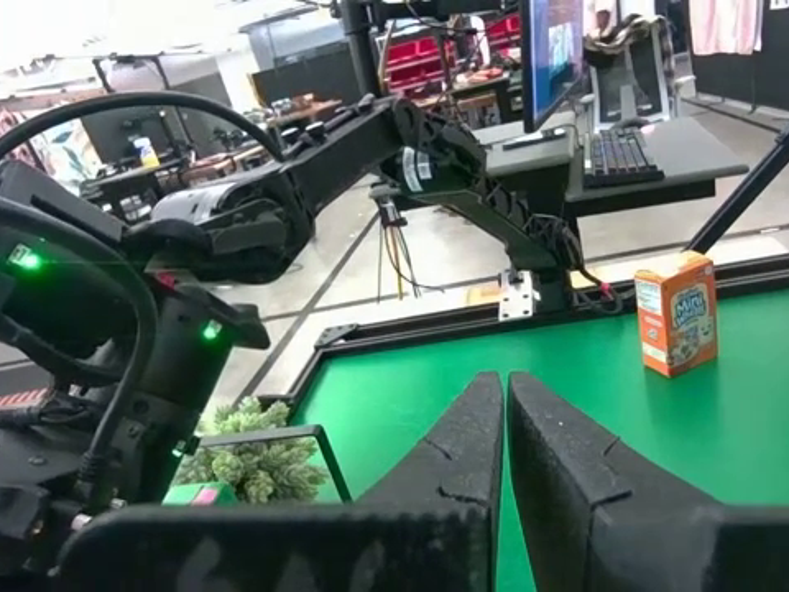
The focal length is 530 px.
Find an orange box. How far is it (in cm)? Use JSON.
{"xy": [674, 285], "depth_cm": 55.7}
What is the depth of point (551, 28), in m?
1.045
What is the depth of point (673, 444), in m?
0.508
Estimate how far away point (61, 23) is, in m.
4.640
